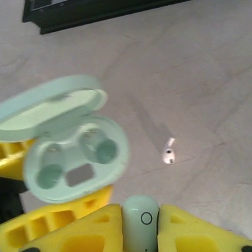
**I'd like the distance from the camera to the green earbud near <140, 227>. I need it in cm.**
Depth: 8.3 centimeters.

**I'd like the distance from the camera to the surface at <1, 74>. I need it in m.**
I'd say 0.479 meters.

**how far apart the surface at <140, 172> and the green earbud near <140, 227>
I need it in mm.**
Roughly 243 millimeters.

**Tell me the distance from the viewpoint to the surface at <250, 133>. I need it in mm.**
Roughly 276 millimeters.

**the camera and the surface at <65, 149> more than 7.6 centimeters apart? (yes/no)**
Yes.

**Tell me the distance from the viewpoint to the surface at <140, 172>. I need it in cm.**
Close to 32.4 centimeters.

